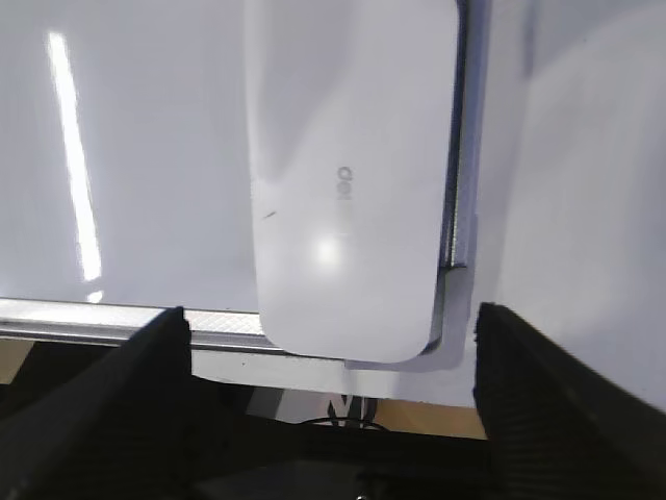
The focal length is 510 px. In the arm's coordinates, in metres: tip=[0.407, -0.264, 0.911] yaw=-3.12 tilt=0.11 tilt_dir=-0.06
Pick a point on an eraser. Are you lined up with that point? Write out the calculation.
Eraser: pixel (350, 177)
Going straight down, the gripper lands at: (343, 248)
Error right in the image ~ 0.002 m
Error up in the image ~ 0.024 m
Image right, in the arm's axes = (cos(yaw), sin(yaw)) = (cos(-3.12), sin(-3.12)) = (-1.000, -0.022)
Image up, in the arm's axes = (-sin(yaw), cos(yaw)) = (0.022, -1.000)
Move = error right * image right + error up * image up = 0.002 * (-1.000, -0.022) + 0.024 * (0.022, -1.000) = (-0.001, -0.024) m
Target = tip + move = (0.407, -0.264) + (-0.001, -0.024) = (0.406, -0.288) m
Distance to move = sqrt((-0.001)**2 + (-0.024)**2) = 0.024 m
Lined up (within 0.02 m)? 0.024 >= 0.02, so no
